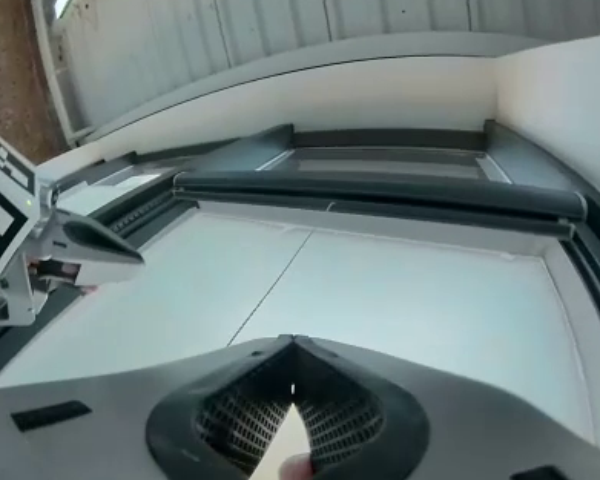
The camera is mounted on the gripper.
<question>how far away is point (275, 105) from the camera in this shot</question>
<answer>103.8 cm</answer>
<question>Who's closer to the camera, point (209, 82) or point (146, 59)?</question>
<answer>Point (209, 82)</answer>
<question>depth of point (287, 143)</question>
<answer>104.3 cm</answer>
